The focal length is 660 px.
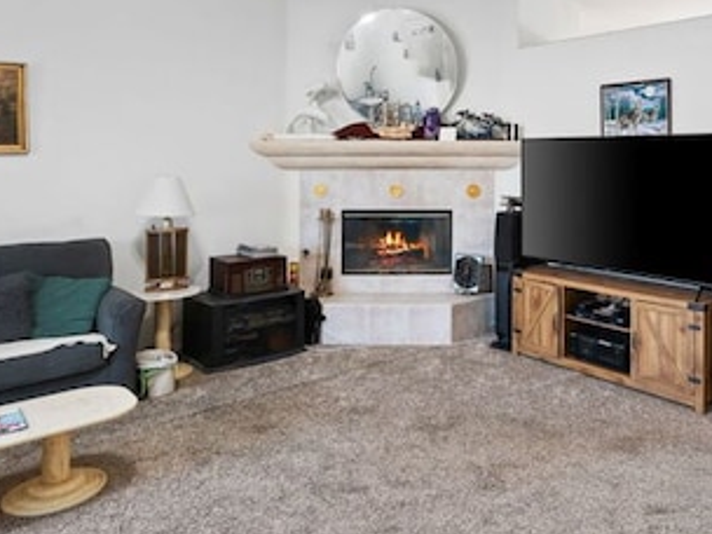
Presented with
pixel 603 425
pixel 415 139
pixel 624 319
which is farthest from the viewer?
pixel 415 139

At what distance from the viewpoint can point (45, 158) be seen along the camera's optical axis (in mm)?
4510

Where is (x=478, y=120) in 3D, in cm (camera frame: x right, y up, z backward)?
(90, 107, -464)

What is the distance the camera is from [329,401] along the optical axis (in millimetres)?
3859

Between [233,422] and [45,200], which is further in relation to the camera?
[45,200]

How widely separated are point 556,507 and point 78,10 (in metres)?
4.03

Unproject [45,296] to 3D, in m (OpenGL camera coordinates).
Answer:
(-1.61, -0.12, -4.05)

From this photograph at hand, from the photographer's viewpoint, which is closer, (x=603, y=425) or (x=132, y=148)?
(x=603, y=425)

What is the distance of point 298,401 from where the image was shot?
3.90 meters

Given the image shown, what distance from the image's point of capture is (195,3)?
471 cm

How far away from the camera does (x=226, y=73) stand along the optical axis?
4.89 m

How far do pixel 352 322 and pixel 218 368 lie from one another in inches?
36.4

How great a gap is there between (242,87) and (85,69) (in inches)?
38.4

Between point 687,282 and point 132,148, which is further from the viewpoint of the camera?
point 132,148

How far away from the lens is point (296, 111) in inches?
198

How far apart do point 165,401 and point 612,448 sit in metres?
2.45

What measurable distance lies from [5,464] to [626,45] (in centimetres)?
397

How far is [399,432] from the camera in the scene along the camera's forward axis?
133 inches

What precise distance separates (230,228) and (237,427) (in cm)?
183

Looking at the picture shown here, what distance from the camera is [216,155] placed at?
16.2 ft

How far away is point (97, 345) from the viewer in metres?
3.77

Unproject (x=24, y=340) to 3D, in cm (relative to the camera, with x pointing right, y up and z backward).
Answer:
(-163, -34, -388)

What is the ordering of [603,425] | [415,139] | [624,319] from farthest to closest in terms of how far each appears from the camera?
[415,139]
[624,319]
[603,425]
